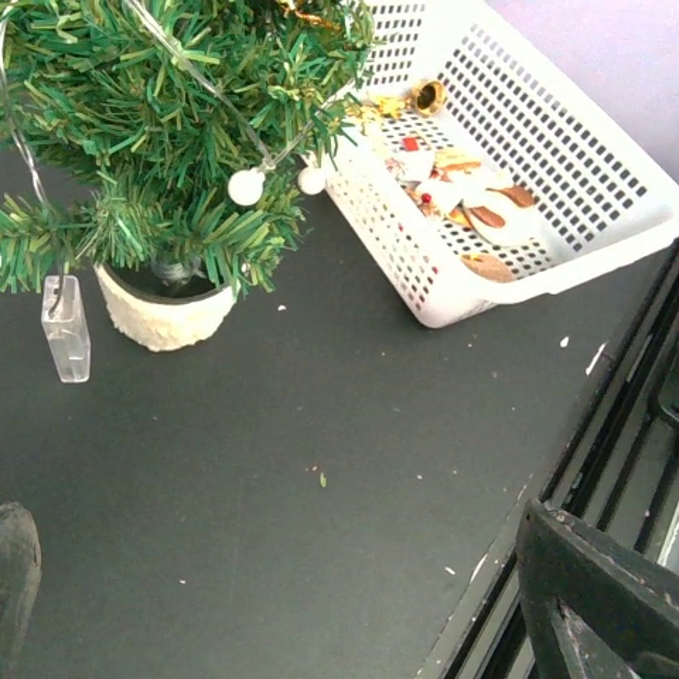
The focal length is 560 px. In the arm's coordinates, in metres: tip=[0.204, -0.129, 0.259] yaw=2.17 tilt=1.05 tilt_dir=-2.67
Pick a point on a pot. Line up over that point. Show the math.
Pot: at (164, 324)
Where the gripper would land: (183, 655)
Error right in the picture ≈ -0.034 m
Error up in the picture ≈ 0.182 m
Picture right, in the arm's axes = (cos(yaw), sin(yaw)) = (cos(2.17), sin(2.17)) = (-0.564, 0.826)
Picture up, in the arm's axes = (-sin(yaw), cos(yaw)) = (-0.826, -0.564)
Move = error right * picture right + error up * picture up = -0.034 * (-0.564, 0.826) + 0.182 * (-0.826, -0.564) = (-0.131, -0.131) m
Target = tip + move = (0.204, -0.129) + (-0.131, -0.131) = (0.073, -0.260) m
Length of the move = sqrt((-0.131)^2 + (-0.131)^2) = 0.185 m
Already lined up (within 0.02 m)? 0.185 >= 0.02, so no
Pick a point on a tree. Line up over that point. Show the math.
Tree: at (108, 109)
Where the gripper would land: (183, 655)
Error right in the picture ≈ -0.062 m
Error up in the picture ≈ 0.170 m
Picture right, in the arm's axes = (cos(yaw), sin(yaw)) = (cos(2.17), sin(2.17)) = (-0.564, 0.826)
Picture up, in the arm's axes = (-sin(yaw), cos(yaw)) = (-0.826, -0.564)
Move = error right * picture right + error up * picture up = -0.062 * (-0.564, 0.826) + 0.170 * (-0.826, -0.564) = (-0.105, -0.147) m
Target = tip + move = (0.204, -0.129) + (-0.105, -0.147) = (0.099, -0.276) m
Length of the move = sqrt((-0.105)^2 + (-0.147)^2) = 0.181 m
Already lined up (within 0.02 m)? 0.181 >= 0.02, so no
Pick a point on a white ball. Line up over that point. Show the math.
White ball: at (245, 184)
Where the gripper would land: (183, 655)
Error right in the picture ≈ -0.003 m
Error up in the picture ≈ 0.166 m
Picture right, in the arm's axes = (cos(yaw), sin(yaw)) = (cos(2.17), sin(2.17)) = (-0.564, 0.826)
Picture up, in the arm's axes = (-sin(yaw), cos(yaw)) = (-0.826, -0.564)
Move = error right * picture right + error up * picture up = -0.003 * (-0.564, 0.826) + 0.166 * (-0.826, -0.564) = (-0.135, -0.096) m
Target = tip + move = (0.204, -0.129) + (-0.135, -0.096) = (0.069, -0.225) m
Length of the move = sqrt((-0.135)^2 + (-0.096)^2) = 0.166 m
Already lined up (within 0.02 m)? 0.166 >= 0.02, so no
